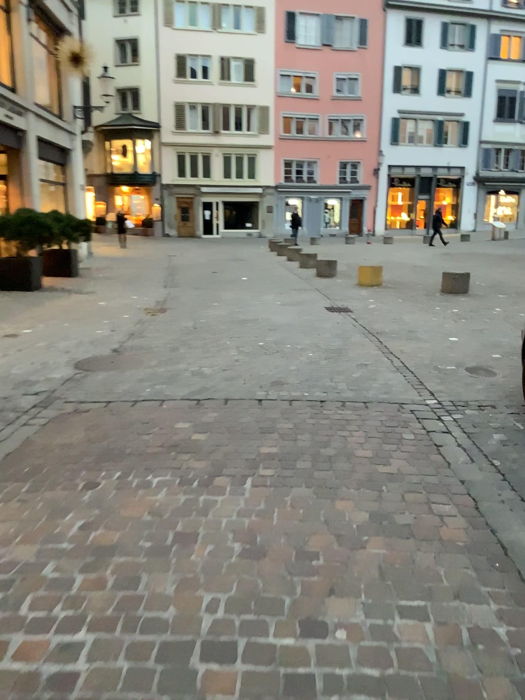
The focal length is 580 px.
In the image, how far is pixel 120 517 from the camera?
2672mm

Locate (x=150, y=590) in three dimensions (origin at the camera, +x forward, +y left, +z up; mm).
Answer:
(2105, 403, -902)

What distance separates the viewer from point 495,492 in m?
2.95

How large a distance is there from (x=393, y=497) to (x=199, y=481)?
3.25 feet

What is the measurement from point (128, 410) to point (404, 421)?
1974mm

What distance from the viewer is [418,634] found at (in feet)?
6.21

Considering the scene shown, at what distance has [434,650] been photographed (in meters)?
1.82

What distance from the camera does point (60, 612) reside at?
200 centimetres

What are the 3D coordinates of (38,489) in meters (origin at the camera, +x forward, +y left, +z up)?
(3.02, 1.16, -0.77)

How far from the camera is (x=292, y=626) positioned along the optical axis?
1.91 m

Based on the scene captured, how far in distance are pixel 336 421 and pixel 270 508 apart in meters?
1.35

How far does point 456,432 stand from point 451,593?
1.81 metres

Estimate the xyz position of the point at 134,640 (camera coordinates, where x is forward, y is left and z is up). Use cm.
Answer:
(185, 41, -95)

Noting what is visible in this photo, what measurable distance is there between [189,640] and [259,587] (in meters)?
0.36

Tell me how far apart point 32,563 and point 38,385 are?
2725mm

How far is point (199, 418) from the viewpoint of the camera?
13.2 ft

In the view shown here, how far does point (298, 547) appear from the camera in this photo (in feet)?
7.88

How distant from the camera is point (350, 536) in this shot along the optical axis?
98.3 inches
